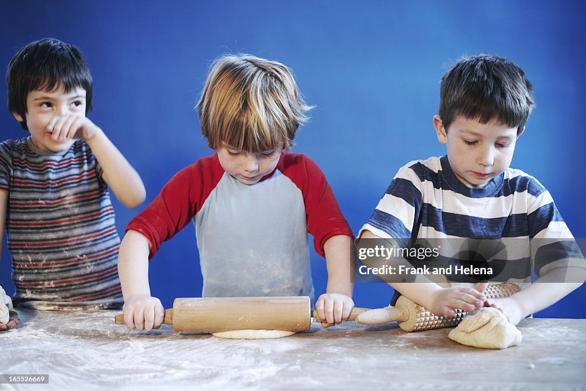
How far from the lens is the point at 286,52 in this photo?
2.01m

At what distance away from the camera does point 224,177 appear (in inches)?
49.9

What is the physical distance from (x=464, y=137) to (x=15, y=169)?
1.04 metres

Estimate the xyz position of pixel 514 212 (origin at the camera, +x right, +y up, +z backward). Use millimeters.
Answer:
(459, -36, -1181)

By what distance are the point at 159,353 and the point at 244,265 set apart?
13.7 inches

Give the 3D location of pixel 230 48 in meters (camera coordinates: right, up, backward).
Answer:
(-0.22, 0.52, -2.01)

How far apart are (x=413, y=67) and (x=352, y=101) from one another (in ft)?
0.79

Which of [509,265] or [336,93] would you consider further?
[336,93]

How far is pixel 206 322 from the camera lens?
40.4 inches

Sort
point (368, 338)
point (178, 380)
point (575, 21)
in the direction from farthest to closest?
point (575, 21) > point (368, 338) > point (178, 380)

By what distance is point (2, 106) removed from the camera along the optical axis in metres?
2.13

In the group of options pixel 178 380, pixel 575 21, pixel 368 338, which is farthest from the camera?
pixel 575 21

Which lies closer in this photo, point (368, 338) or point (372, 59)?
point (368, 338)

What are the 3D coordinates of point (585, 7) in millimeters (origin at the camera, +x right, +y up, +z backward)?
(971, 622, -1887)

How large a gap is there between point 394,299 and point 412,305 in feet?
0.44

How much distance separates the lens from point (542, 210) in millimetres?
1170

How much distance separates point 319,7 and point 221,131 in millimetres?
1033

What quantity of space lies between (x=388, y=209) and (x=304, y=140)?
99cm

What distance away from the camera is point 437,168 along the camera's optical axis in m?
1.20

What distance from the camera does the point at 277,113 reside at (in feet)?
3.78

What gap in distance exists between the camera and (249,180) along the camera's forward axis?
1.24 m

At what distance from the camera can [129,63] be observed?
209 cm
